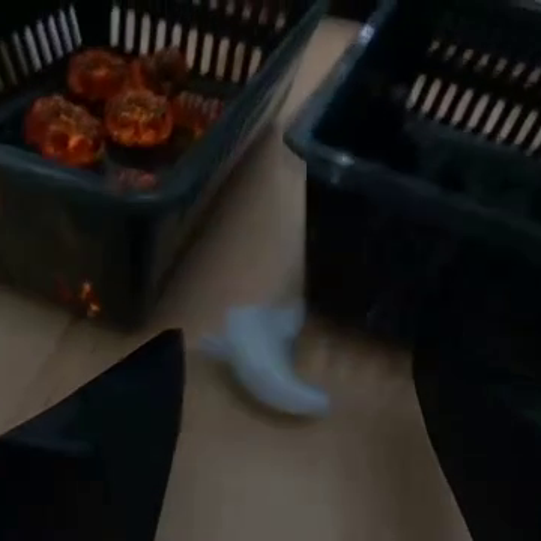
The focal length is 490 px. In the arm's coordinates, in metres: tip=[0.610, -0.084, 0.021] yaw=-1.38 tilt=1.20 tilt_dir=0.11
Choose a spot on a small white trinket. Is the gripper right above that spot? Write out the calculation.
Small white trinket: pixel (265, 362)
Going straight down, the gripper lands at: (309, 384)
Offset right in the picture ~ -0.013 m
Offset up in the picture ~ -0.002 m
Picture right, in the arm's axes = (cos(yaw), sin(yaw)) = (cos(-1.38), sin(-1.38)) = (0.190, -0.982)
Picture up, in the arm's axes = (-sin(yaw), cos(yaw)) = (0.982, 0.190)
Move = offset right * picture right + offset up * picture up = -0.013 * (0.190, -0.982) + (-0.002) * (0.982, 0.190) = (-0.004, 0.012) m
New position = tip + move = (0.610, -0.084) + (-0.004, 0.012) = (0.606, -0.072) m
Distance to move = sqrt((-0.004)**2 + 0.012**2) = 0.013 m
Lined up (within 0.02 m)? 0.013 < 0.02, so yes
